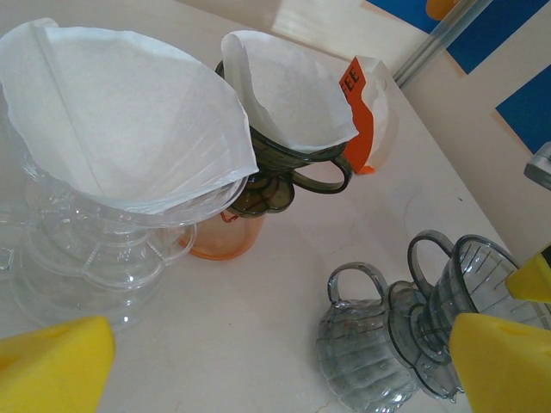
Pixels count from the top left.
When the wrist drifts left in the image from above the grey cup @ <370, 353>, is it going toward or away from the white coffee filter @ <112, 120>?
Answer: toward
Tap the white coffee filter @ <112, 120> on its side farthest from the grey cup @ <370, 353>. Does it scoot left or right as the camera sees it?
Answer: right
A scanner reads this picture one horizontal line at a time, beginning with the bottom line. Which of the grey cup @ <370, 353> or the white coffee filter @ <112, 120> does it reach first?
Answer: the grey cup
